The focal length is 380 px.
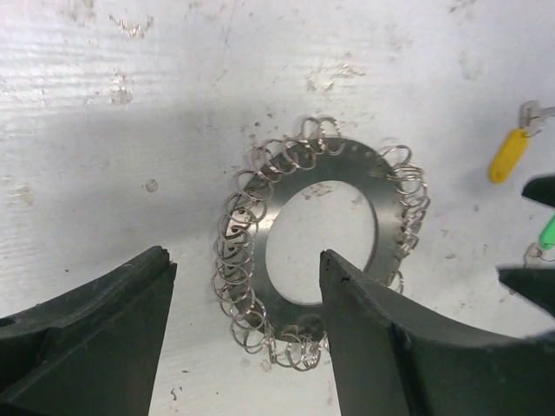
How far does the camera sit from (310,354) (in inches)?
10.56

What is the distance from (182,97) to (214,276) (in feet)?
0.336

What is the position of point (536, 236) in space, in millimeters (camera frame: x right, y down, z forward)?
(243, 27, 364)

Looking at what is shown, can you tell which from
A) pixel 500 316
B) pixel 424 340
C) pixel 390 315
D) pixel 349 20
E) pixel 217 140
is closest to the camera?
pixel 424 340

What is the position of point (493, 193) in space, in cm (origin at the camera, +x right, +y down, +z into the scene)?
(18.0, -1.2, 32.2)

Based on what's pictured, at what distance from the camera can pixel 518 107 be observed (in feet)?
1.025

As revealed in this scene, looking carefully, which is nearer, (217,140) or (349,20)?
(217,140)

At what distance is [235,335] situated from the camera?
23.7 centimetres

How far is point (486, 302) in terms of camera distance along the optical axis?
351mm

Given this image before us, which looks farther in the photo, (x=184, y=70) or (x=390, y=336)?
(x=184, y=70)

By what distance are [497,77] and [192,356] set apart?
11.75 inches

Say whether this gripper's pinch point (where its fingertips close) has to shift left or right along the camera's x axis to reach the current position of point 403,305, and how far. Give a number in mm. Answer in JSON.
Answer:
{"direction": "right", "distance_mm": 44}

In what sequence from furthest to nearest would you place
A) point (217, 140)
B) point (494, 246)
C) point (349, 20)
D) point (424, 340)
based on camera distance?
1. point (494, 246)
2. point (349, 20)
3. point (217, 140)
4. point (424, 340)

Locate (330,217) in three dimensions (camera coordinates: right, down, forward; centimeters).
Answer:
(3.5, 0.7, 25.1)

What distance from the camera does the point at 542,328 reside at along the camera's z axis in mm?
407

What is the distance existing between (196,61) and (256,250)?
0.368 ft

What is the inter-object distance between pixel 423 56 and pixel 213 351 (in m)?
0.238

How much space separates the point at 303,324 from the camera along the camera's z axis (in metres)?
0.258

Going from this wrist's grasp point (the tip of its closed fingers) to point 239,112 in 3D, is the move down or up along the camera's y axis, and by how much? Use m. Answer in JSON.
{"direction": "up", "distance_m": 0.072}

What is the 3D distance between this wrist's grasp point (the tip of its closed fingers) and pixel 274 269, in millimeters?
94

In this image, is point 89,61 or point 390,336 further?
point 89,61

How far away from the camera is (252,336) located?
0.797 ft

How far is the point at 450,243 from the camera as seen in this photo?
0.310 meters

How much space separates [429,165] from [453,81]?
0.061m

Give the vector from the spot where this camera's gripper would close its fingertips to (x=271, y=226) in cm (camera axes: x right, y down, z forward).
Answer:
(1.0, -0.7, 8.3)

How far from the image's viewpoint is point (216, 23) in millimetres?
192

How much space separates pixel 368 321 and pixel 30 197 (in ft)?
0.540
